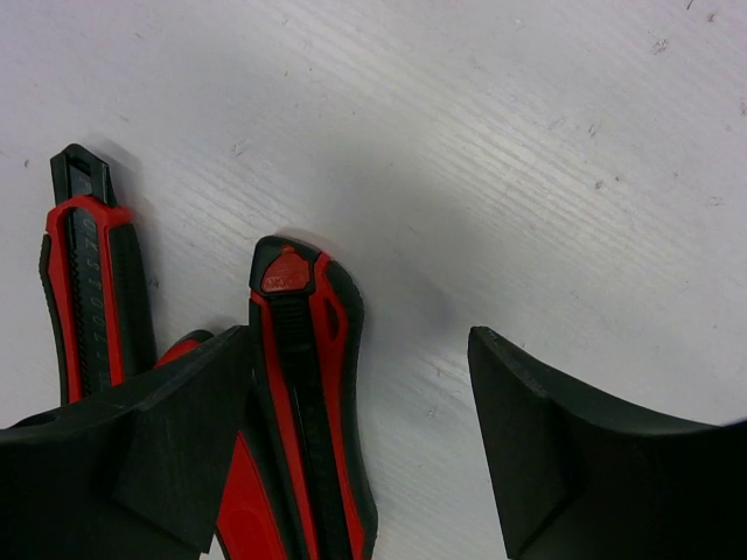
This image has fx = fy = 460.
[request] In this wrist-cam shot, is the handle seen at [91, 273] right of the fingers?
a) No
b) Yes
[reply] a)
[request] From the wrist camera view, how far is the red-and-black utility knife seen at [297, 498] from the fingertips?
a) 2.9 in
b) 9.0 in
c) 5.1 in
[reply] a)
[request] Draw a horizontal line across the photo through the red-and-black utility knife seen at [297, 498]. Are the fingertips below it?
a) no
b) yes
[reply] a)
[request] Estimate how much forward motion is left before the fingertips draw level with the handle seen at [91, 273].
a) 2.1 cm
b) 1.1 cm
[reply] a)
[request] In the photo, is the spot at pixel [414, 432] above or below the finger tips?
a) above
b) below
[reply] b)
